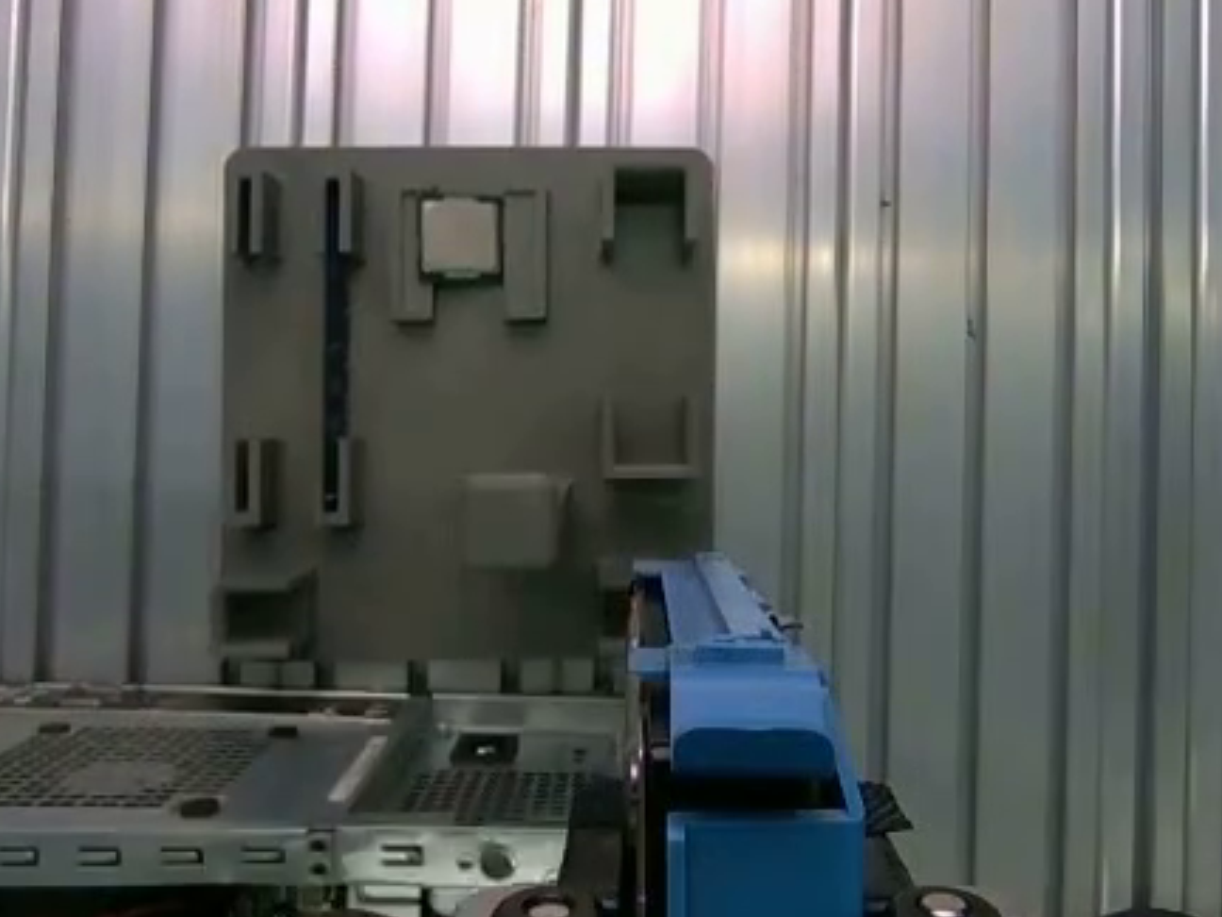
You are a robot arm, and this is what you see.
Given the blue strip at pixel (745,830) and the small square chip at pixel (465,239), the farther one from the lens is the small square chip.
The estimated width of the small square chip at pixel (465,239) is 3.3 cm.
